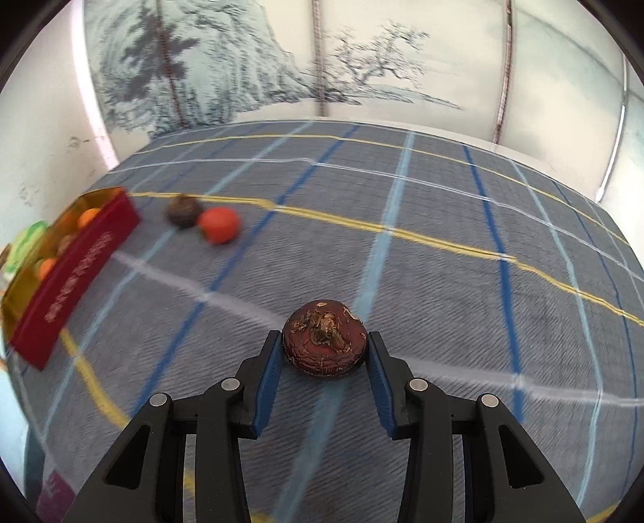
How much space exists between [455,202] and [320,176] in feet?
0.505

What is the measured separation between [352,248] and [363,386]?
0.105 meters

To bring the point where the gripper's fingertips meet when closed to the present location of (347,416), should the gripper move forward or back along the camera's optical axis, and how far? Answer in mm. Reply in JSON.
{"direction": "back", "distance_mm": 20}

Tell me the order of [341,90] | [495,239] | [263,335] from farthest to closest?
[341,90]
[495,239]
[263,335]

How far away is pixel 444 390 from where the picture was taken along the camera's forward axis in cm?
11.3

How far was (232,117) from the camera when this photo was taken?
0.637 meters

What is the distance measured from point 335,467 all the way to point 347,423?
0.081ft

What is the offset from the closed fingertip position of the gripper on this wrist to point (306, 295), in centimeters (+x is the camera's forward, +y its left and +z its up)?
(3.3, 1.2, 2.2)

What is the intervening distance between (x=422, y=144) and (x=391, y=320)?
34.6 centimetres

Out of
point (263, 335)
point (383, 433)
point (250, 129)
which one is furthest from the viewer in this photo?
point (250, 129)

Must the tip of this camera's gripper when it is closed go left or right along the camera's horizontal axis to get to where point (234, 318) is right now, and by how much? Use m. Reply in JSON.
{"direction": "left", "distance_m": 0.058}

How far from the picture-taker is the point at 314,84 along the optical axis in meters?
0.538

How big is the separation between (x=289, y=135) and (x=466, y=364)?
43.2 centimetres

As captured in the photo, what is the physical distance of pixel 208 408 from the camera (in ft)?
0.207

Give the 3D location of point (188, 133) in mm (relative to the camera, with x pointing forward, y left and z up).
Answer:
(546, 381, 395)

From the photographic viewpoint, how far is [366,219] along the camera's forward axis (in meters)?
0.213

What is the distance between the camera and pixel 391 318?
0.147m

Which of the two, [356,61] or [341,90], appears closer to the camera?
[356,61]

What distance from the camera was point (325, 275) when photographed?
0.565ft

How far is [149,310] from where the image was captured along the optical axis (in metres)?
0.158

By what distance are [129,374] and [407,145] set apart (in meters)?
0.447

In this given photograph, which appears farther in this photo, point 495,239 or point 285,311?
point 495,239

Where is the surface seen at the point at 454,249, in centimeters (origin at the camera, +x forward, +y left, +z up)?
(18.4, -10.9, 1.9)

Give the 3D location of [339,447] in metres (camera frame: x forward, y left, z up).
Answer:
(0.099, -0.008, -0.085)

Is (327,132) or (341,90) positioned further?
(341,90)

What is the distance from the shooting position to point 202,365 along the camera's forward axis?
13.0cm

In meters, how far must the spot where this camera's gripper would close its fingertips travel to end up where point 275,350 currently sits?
0.034
